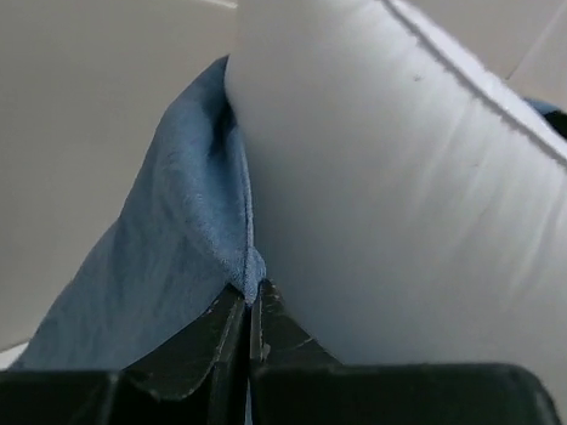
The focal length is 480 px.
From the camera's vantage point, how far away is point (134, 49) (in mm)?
525

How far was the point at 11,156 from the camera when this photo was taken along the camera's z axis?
48.5cm

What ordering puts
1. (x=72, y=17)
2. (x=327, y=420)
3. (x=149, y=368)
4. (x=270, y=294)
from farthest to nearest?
(x=72, y=17), (x=270, y=294), (x=149, y=368), (x=327, y=420)

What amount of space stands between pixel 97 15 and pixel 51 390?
516 mm

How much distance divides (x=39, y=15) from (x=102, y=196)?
258mm

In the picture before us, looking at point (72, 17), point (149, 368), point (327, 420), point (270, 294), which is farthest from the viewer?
point (72, 17)

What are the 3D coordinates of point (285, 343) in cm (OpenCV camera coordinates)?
(0.0, 2.5, 8.9)

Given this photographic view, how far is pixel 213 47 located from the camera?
612mm

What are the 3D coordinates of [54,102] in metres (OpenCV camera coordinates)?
(-0.238, -0.114, 0.486)

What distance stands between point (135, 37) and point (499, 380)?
1.819 ft

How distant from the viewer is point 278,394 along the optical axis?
0.032m

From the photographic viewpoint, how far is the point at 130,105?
0.567 m

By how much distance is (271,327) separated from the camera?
98 mm

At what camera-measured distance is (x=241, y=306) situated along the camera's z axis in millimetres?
113

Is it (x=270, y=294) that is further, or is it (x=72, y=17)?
(x=72, y=17)

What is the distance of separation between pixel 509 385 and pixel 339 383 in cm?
1.2

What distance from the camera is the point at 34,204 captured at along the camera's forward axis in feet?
1.809

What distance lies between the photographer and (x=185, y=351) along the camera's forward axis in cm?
8.4

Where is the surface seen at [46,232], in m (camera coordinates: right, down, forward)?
(-0.305, 0.026, 0.598)

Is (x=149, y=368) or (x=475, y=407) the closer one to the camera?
(x=475, y=407)

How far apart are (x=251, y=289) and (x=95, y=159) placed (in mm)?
511

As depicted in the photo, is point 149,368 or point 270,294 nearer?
point 149,368
